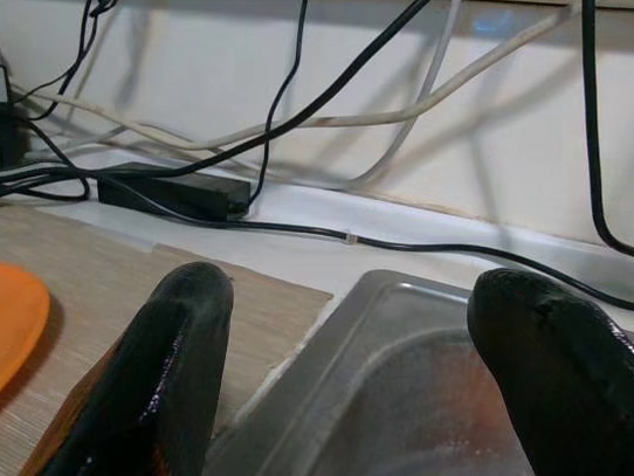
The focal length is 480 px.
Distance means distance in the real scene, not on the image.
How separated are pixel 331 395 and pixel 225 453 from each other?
61 mm

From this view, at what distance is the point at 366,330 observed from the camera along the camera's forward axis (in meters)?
0.279

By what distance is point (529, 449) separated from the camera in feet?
0.264

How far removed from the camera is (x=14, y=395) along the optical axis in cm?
18.5

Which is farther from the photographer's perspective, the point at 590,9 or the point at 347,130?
the point at 347,130

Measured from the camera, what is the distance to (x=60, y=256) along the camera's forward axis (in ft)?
1.048

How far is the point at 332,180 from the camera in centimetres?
43.7

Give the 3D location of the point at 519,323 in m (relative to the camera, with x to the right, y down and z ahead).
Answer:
(0.036, 0.015, 0.082)

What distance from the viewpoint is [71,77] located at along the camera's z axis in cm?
49.7

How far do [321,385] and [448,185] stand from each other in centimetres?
23.8

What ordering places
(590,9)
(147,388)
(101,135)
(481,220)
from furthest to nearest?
(101,135) → (481,220) → (590,9) → (147,388)

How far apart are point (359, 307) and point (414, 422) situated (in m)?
0.078

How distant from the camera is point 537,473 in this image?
3.09 inches

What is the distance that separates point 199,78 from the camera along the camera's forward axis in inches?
17.57

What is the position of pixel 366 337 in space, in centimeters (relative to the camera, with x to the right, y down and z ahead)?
(2.9, 5.8, 27.2)

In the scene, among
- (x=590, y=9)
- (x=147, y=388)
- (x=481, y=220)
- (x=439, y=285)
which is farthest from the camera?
(x=481, y=220)

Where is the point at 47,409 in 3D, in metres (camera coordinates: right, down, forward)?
(-0.105, 0.067, 0.180)

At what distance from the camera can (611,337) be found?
68 millimetres

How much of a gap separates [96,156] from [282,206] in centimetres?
21.8

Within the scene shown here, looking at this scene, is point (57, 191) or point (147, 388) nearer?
point (147, 388)

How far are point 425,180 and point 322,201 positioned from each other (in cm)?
9.5

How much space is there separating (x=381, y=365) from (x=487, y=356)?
164 millimetres
